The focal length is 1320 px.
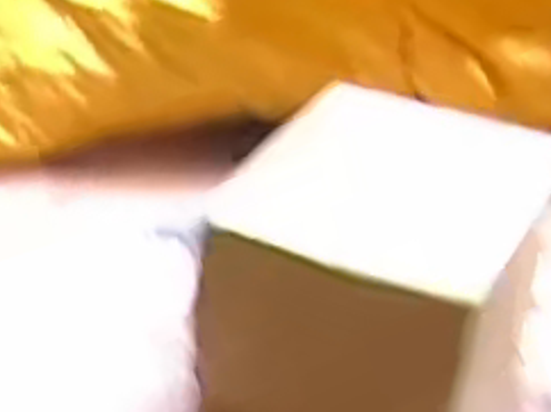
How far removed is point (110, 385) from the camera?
0.672 m

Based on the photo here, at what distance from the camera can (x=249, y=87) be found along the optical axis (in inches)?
36.92

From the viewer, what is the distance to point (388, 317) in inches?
22.93

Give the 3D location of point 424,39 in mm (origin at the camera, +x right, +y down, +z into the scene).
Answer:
(106, -118, 947)

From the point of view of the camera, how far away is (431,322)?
57.5cm

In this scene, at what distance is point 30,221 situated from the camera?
837 mm

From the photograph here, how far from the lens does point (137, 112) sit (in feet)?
2.907

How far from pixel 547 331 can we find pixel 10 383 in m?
0.298

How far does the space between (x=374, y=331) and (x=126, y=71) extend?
0.346 metres

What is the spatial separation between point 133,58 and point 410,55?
21.2 centimetres

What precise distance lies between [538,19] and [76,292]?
0.400m

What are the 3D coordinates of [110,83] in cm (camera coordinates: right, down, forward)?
(-10.9, -8.1, 86.9)

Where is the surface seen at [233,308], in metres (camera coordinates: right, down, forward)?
(-0.019, 0.047, 0.611)

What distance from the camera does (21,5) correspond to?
33.40 inches

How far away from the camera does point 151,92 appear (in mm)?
883

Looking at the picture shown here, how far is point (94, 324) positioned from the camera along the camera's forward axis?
71.3 cm
